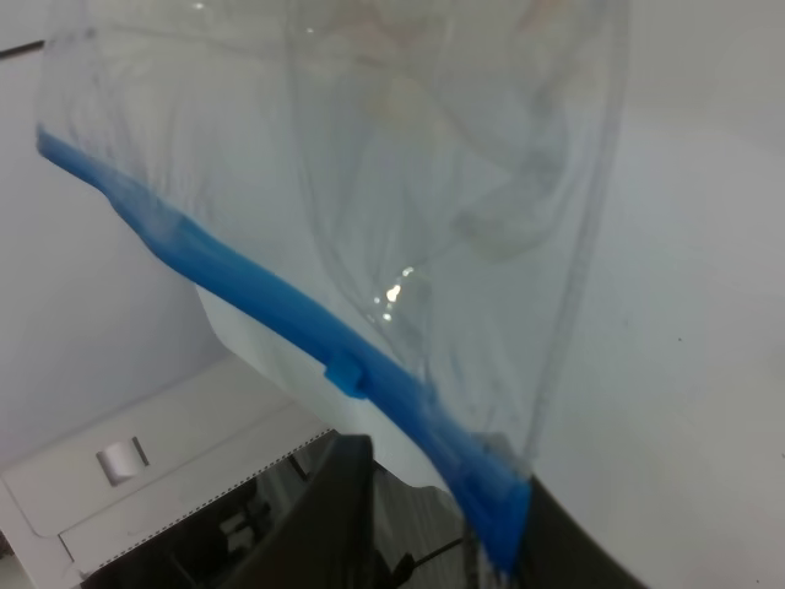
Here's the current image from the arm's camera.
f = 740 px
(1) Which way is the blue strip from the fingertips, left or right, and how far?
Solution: right by 0.8 centimetres
